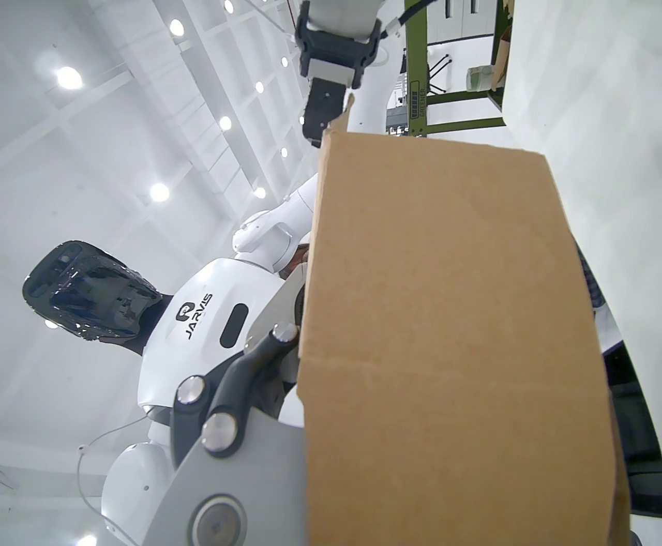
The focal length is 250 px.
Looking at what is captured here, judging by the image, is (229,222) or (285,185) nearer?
(229,222)

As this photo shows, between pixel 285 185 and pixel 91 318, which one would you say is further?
pixel 285 185

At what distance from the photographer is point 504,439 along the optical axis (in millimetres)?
46

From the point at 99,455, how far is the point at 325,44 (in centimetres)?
500.3

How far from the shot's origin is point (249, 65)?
479.0 cm

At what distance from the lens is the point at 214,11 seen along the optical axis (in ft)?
12.897

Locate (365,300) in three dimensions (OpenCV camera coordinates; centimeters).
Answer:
(0.9, 0.9, 5.9)

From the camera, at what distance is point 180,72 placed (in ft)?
12.664

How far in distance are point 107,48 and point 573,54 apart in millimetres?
5278

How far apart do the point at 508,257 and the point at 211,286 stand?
1.313 ft

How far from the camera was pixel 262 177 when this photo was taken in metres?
5.185

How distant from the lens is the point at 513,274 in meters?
0.062

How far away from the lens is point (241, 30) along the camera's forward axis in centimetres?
451.8

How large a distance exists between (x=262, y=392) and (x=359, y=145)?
0.081m

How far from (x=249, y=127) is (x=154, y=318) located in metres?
5.423

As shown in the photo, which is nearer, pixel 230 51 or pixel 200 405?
pixel 200 405

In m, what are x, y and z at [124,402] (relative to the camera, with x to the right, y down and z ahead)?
(-2.866, 1.968, 3.264)

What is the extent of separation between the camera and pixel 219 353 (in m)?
0.339

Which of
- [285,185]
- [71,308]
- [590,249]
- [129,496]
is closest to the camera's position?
[590,249]

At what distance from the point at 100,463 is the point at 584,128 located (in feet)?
17.072

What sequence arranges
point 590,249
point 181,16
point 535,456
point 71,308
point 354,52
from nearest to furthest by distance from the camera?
point 535,456 → point 354,52 → point 590,249 → point 71,308 → point 181,16

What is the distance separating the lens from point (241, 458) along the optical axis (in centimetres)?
5.3

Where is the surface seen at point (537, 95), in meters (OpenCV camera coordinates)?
(0.300, -0.239, 0.323)
